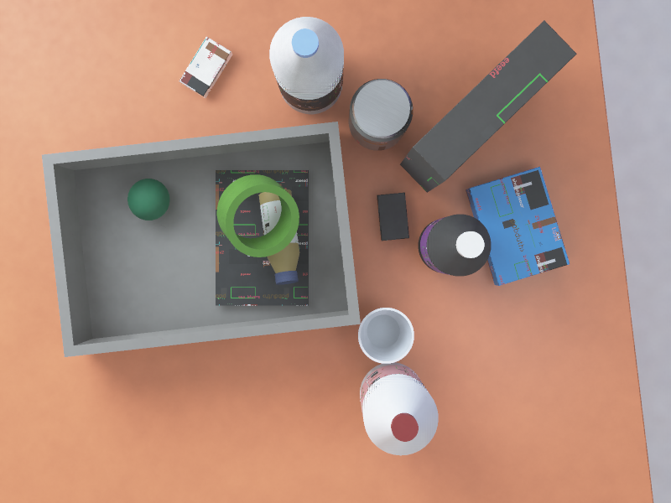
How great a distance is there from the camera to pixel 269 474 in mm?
1610

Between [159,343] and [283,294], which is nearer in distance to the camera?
[159,343]

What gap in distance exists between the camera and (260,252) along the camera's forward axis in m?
1.491

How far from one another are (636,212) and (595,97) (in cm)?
89.8

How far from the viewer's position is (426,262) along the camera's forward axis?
1.558 meters

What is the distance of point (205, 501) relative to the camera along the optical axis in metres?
1.610

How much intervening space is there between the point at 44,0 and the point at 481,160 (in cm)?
64.0

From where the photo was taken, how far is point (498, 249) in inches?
61.64

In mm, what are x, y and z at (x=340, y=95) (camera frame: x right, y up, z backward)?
(8, 215, -1610)

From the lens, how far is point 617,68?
2455 mm

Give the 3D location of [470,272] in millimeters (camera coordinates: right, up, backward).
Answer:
(163, -25, -1416)

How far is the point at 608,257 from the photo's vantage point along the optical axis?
5.281 feet

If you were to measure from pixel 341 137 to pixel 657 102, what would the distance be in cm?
108.8

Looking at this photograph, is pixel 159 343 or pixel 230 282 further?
pixel 230 282

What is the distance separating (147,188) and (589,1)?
65.6 centimetres

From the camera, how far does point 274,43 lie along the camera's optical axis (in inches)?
53.86

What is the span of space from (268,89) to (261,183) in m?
0.198

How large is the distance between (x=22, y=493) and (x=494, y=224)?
2.442ft

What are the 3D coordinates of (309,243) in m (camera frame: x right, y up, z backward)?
(-0.035, 0.011, -1.607)

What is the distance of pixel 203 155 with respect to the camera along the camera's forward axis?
1602 mm
